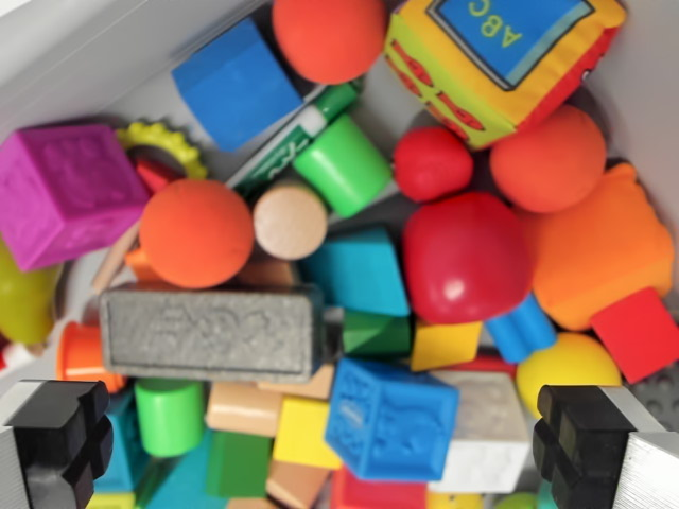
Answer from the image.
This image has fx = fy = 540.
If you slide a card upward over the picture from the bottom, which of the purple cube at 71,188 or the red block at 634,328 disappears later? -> the purple cube
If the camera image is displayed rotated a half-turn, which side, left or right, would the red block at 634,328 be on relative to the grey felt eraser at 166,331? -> left
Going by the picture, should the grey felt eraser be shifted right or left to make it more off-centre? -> left
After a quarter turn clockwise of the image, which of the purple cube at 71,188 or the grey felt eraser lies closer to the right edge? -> the purple cube
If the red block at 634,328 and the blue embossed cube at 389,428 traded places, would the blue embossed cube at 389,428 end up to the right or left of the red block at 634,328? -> right
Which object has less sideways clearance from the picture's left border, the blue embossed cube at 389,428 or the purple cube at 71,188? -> the purple cube
